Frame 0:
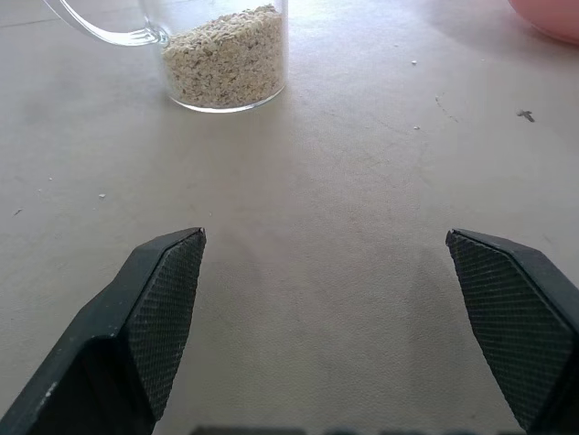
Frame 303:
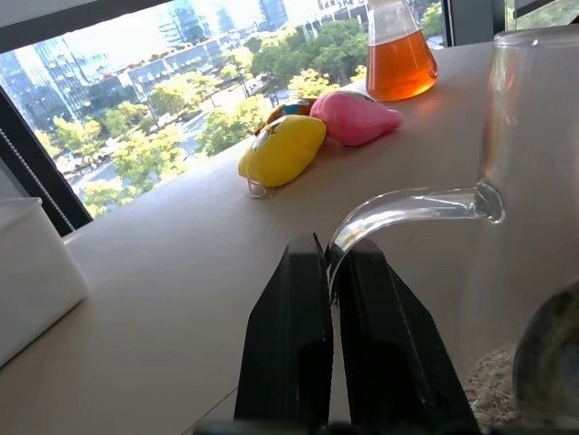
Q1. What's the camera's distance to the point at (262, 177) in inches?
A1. 14.9 inches

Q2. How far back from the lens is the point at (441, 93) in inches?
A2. 19.1 inches

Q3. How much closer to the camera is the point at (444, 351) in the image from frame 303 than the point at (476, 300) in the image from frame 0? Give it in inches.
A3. 0.9 inches

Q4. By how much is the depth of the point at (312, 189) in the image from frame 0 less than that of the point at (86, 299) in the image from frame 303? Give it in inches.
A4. 7.5 inches

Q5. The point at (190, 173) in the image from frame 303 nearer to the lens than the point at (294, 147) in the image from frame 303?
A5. No

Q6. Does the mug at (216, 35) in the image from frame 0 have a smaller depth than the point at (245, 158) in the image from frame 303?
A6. Yes

